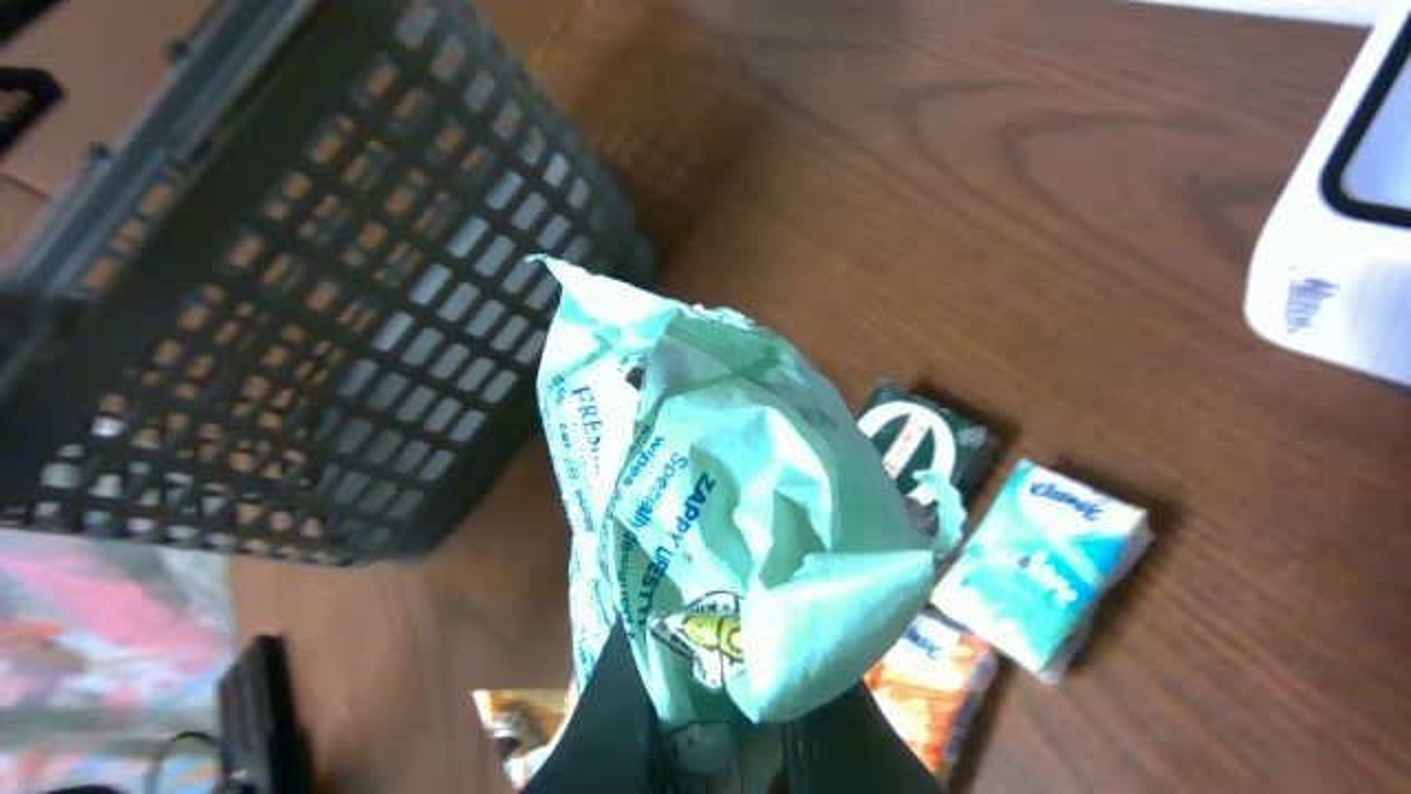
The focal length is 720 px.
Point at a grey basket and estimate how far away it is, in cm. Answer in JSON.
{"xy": [272, 345], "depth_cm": 38.7}
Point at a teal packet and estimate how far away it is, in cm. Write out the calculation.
Position in the image: (1061, 539)
Opposite edges: (990, 642), (1092, 490)
Size in pixels = sqrt((1092 - 990)^2 + (642 - 490)^2) = 183 px
Real size ≈ 7.2 cm
Distance = focal length * real size / size in pixels = 720 * 7.2 / 183 = 28.3 cm
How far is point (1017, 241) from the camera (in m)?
0.378
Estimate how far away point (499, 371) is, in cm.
48.6
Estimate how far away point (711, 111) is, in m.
0.590
